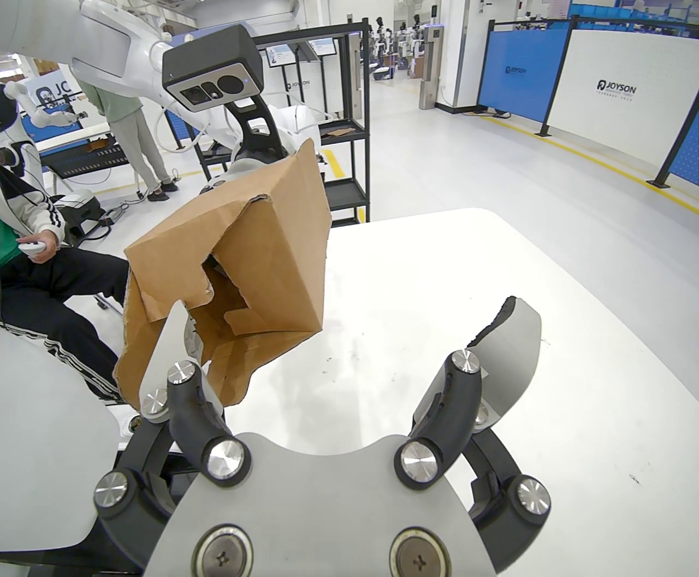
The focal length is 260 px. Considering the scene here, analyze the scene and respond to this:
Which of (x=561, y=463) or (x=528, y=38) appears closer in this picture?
(x=561, y=463)

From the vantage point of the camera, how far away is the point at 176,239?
0.122 metres

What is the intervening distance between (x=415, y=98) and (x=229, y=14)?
337.4cm

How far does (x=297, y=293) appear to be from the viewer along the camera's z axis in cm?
14.6

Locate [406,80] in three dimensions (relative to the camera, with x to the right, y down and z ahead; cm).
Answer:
(150.6, -392.1, 458.4)

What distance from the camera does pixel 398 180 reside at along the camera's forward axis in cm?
241.8

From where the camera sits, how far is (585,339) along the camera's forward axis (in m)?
0.340

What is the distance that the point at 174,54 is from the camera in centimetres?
17.1

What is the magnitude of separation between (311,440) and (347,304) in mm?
211

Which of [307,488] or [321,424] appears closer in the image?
[307,488]

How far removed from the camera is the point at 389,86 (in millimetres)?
4620

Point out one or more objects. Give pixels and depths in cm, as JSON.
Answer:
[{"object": "bench", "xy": [492, 264], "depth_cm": 47.2}]

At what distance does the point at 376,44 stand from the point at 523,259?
5.884 meters

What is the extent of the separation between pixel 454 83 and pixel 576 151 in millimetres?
2035

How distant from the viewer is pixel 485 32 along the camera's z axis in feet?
10.017

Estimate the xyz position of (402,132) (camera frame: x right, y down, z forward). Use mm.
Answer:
(1046, -2153, 3443)

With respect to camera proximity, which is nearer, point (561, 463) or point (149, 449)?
point (149, 449)

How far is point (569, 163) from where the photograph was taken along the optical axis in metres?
2.269
